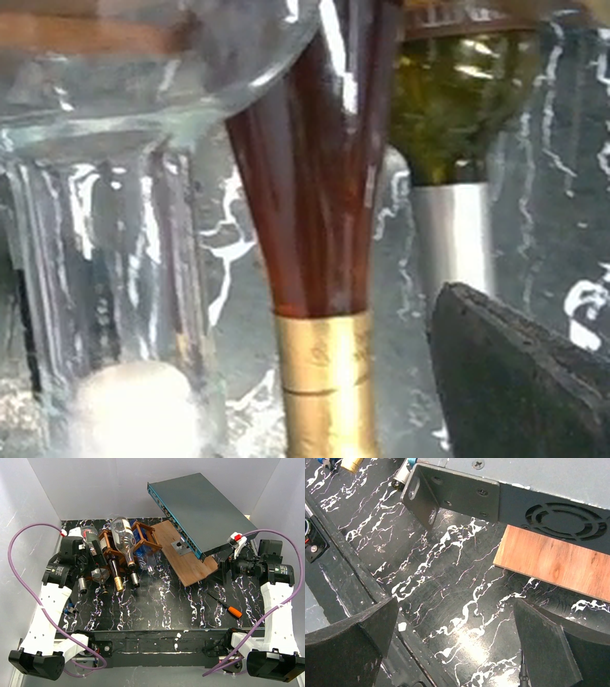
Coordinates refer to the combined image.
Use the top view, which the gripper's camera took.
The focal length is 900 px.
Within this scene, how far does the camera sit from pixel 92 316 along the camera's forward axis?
15.0 cm

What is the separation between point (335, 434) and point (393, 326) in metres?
0.17

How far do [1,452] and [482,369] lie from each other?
0.30 meters

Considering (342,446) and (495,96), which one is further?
(495,96)

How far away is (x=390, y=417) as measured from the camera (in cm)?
44.1

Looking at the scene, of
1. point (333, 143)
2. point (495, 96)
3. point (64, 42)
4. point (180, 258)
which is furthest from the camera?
point (495, 96)

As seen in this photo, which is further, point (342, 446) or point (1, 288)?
point (1, 288)

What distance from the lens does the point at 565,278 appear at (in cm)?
47.0

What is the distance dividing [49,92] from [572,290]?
1.251 feet

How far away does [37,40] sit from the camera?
131 millimetres

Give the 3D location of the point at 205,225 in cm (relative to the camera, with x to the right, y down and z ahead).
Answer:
(-4.6, -0.2, 40.1)

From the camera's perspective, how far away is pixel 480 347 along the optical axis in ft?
0.42

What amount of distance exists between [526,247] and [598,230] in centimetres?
4.2

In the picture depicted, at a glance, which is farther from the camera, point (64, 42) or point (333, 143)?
point (333, 143)

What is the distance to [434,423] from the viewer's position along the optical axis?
45.0 cm

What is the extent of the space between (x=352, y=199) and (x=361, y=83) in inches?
1.29

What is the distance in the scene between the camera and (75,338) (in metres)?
0.15

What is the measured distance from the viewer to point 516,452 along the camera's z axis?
0.381ft

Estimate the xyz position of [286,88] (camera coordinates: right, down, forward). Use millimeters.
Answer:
(-6, -39, 249)

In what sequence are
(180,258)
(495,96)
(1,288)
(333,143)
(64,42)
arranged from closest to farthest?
(64,42), (180,258), (333,143), (495,96), (1,288)

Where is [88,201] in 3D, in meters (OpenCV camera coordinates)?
(-0.037, -0.005, 0.147)

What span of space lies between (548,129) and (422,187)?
0.14 meters

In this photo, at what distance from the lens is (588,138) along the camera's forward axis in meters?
0.47
